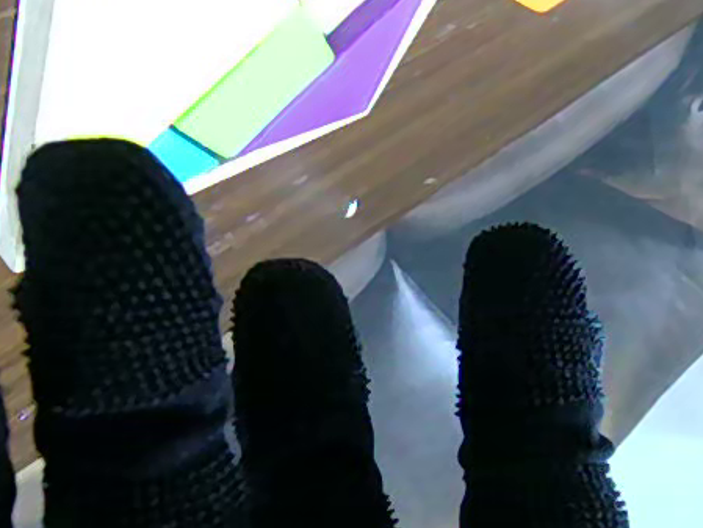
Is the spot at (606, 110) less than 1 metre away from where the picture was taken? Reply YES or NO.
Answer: YES.
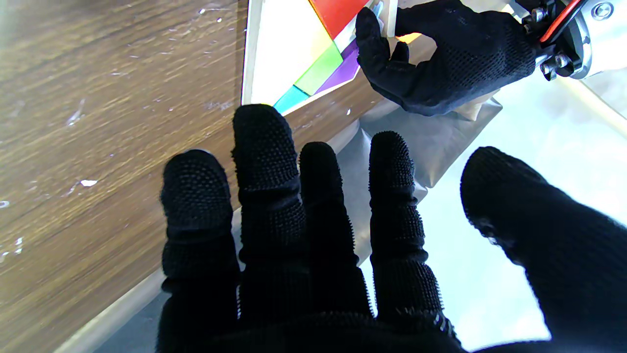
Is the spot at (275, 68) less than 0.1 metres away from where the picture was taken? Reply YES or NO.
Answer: NO.
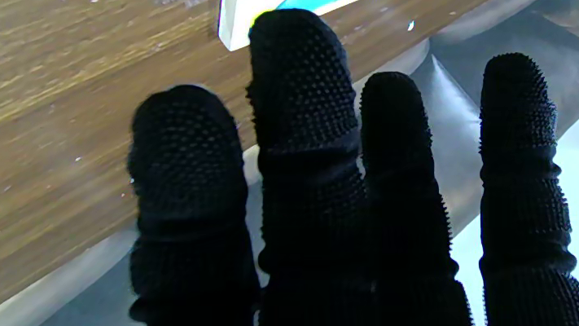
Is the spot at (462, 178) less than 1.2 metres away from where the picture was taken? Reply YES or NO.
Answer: YES.
